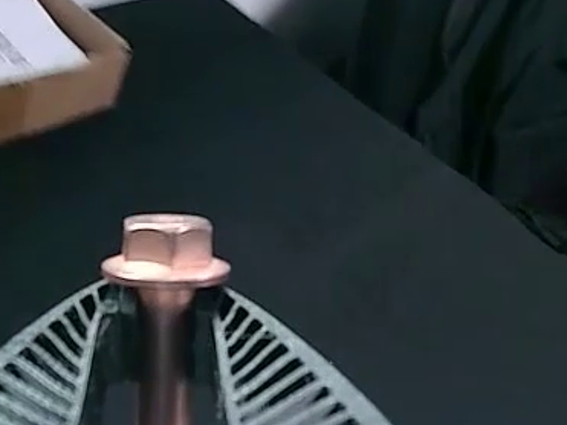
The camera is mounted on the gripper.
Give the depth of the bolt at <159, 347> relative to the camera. About 12.0 cm from the camera.
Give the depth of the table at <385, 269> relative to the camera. About 51.4 cm from the camera.
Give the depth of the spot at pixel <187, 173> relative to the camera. About 49.1 cm from the camera.
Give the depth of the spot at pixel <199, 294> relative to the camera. About 12.2 cm from the camera.
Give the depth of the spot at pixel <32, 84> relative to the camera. About 44.1 cm from the camera.
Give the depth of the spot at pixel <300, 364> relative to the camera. About 10.3 cm from the camera.
